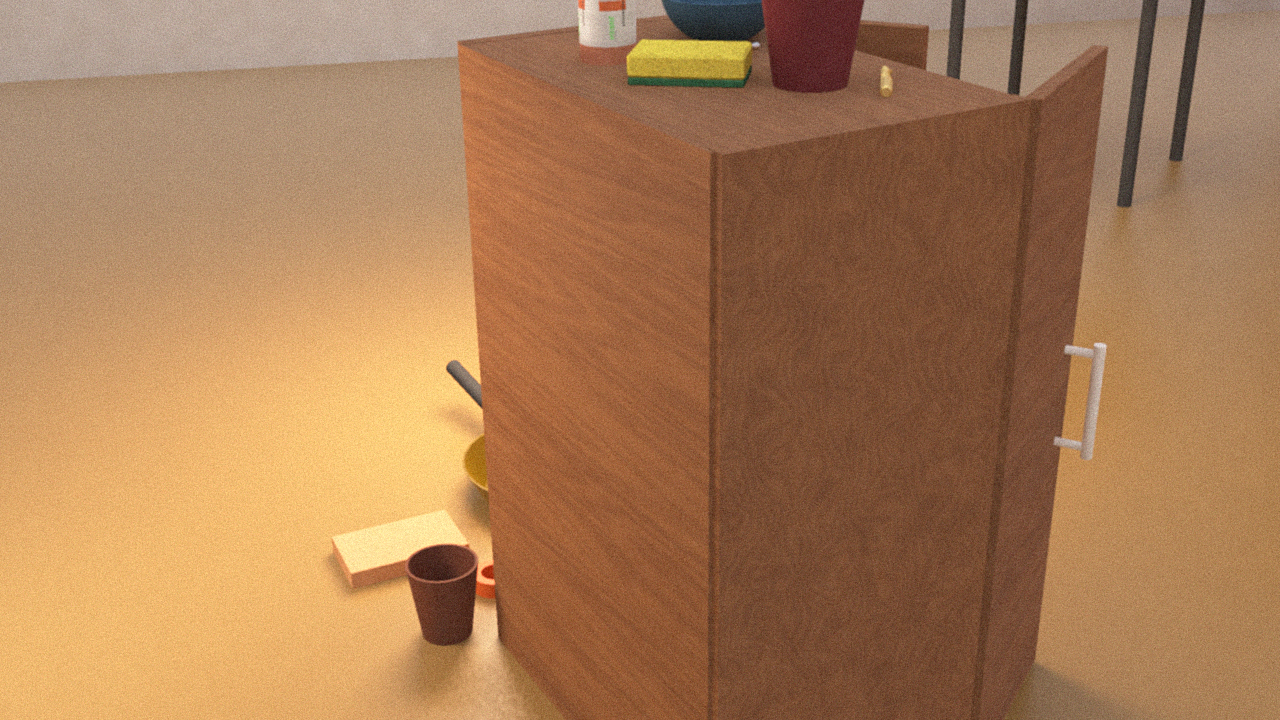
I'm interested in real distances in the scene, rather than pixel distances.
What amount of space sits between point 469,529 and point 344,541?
15.3 cm

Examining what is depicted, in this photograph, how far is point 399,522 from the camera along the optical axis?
1700 millimetres

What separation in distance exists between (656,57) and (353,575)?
0.779 metres

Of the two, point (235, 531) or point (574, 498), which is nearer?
point (574, 498)

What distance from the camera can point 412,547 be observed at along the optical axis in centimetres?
164.7

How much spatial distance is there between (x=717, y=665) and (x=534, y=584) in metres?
0.343

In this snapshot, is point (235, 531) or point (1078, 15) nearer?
point (235, 531)

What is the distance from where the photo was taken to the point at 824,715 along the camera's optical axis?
1166mm

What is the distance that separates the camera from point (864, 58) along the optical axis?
3.854 ft

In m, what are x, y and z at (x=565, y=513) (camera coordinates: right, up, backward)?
(-0.067, -0.139, -1.275)

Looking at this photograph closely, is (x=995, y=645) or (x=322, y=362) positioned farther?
(x=322, y=362)

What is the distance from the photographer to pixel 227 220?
2.833m

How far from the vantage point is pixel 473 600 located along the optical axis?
1504 millimetres

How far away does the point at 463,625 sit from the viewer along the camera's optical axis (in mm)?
1502

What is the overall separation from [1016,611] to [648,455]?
445 mm

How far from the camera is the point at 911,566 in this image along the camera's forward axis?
1.155m

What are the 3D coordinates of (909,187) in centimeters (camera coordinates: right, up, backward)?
(19.2, 12.3, -100.8)
